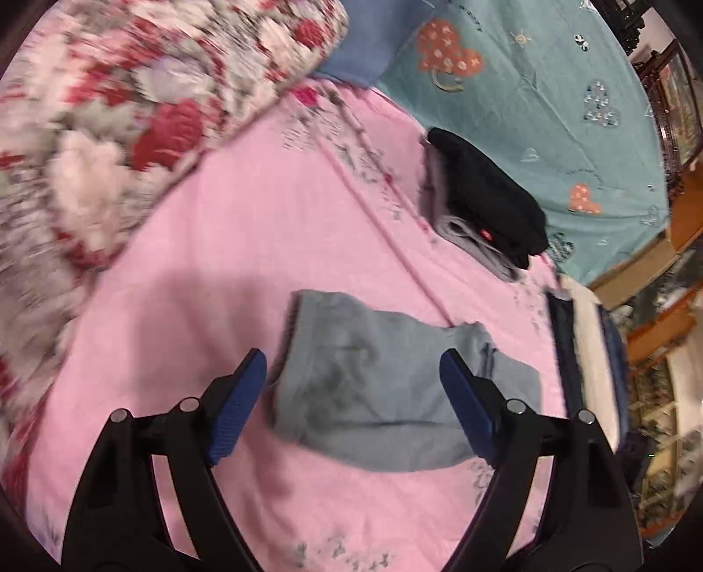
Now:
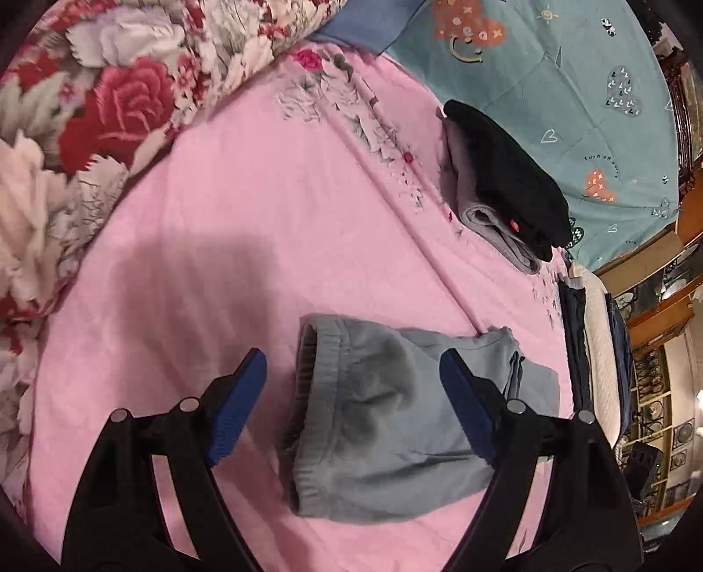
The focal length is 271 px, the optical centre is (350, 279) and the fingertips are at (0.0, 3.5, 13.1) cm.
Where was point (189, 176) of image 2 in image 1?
[210, 187]
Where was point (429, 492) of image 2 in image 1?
[397, 450]
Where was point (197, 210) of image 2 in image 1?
[215, 213]
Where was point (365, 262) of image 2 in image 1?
[346, 258]
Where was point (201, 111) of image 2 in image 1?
[221, 139]
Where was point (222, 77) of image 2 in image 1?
[238, 114]
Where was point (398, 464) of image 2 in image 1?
[367, 418]
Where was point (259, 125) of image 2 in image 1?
[264, 151]
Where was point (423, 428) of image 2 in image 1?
[392, 391]
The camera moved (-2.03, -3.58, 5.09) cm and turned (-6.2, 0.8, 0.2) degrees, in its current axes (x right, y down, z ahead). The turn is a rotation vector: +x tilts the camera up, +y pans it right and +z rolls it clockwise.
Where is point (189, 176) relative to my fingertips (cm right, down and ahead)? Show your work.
In image 1: (210, 187)
Lens distortion: large, but it has little effect on this depth
With the camera's turn undone = (210, 187) rotated by (6.2, -0.8, -0.2) degrees = (198, 153)
Parallax in y = 153 - 176 = -23 px
Pixels from centre = 153 - 279 = -126 px
Depth = (focal length × move down - pixels from centre × move ahead) / parallax = (271 × (-3.58) - (-126) × 5.09) / (-23) = (-970.18 - (-641.34)) / (-23) = -328.84 / (-23) = 14.3 cm
Right of the camera ≈ -10.5 cm
Down from the camera ≈ -6.7 cm
From the fingertips = (right, down, depth) - fingertips = (-10.5, -6.7, 14.3) - (0.0, 3.5, 13.1) = (-10.5, -10.2, 1.2) cm
Between the fingers? no
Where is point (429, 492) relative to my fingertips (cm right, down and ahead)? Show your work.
In image 1: (397, 450)
Lens distortion: too large to triangulate
Depth ≈ 14.5 cm
Right of the camera ≈ 5.7 cm
Down from the camera ≈ 15.5 cm
From the fingertips = (right, down, depth) - fingertips = (5.7, 15.5, 14.5) - (0.0, 3.5, 13.1) = (5.7, 12.0, 1.4) cm
Between the fingers? no
